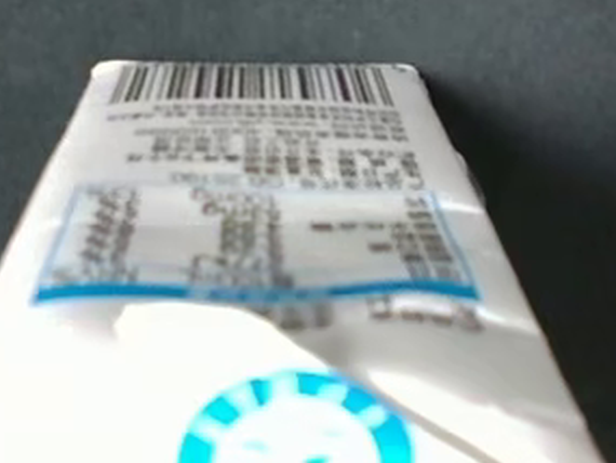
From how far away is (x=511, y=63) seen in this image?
0.562 ft

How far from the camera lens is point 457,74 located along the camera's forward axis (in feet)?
0.563

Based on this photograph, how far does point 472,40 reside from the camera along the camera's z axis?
17.0 centimetres

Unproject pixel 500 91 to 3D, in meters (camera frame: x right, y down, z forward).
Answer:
(0.025, -0.018, 0.172)

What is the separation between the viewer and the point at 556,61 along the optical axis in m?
0.171

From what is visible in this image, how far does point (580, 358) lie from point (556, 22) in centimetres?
4.7

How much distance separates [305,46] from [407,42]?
0.52 inches

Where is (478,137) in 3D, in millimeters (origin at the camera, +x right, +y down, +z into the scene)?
(22, -12, 174)

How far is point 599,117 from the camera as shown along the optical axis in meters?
0.174

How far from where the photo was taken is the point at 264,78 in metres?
0.157

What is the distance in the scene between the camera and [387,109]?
0.148 meters

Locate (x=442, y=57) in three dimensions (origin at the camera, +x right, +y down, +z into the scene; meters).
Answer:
(0.017, -0.022, 0.171)

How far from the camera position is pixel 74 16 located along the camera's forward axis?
16.8cm

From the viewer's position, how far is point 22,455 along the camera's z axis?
3.08 inches
